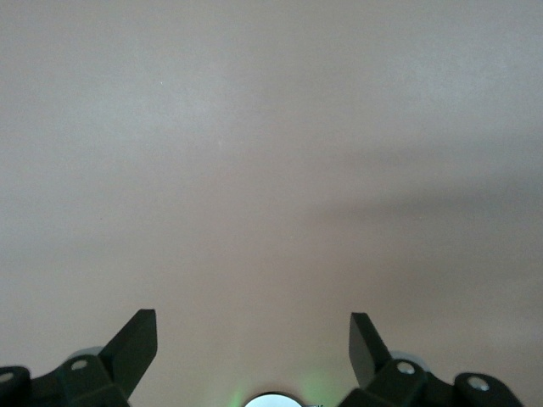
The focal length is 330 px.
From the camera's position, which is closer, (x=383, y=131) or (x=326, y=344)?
(x=383, y=131)

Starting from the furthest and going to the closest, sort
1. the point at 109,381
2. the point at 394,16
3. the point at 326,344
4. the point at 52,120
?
1. the point at 326,344
2. the point at 52,120
3. the point at 394,16
4. the point at 109,381

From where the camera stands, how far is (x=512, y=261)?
23.84 inches

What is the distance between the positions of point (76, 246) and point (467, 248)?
2.394 feet

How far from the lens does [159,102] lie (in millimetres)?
552

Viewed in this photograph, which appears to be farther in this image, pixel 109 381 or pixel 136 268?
pixel 136 268

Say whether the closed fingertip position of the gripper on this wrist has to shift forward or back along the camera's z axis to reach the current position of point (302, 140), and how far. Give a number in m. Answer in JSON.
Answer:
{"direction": "forward", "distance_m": 0.399}

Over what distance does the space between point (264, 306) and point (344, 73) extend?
44.5 centimetres

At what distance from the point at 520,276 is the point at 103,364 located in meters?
0.727

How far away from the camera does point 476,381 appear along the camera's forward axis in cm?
9.6

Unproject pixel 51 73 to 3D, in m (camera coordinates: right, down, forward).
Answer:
(-0.372, -0.224, 0.544)

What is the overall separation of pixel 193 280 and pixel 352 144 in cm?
38.4

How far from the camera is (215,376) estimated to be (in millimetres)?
676

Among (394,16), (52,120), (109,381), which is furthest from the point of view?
(52,120)

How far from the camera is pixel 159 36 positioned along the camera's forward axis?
52.8 centimetres

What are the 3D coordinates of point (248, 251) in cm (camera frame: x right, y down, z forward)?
(-4.8, 8.2, 61.1)

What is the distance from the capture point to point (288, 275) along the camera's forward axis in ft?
2.035

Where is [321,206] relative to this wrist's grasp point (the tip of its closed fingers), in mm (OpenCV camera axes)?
(96, -63, 425)

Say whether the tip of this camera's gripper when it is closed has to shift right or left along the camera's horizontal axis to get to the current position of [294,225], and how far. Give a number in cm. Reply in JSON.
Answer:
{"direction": "right", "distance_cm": 4.8}

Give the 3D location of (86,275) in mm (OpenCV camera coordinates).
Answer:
(-361, 131, 629)

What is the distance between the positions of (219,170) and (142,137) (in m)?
0.142

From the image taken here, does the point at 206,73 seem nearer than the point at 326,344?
Yes

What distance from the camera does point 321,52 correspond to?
53.0 centimetres

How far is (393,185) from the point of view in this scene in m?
0.578

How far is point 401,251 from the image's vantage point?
606 millimetres

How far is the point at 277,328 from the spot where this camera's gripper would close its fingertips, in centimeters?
51.5

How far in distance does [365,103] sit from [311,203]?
191mm
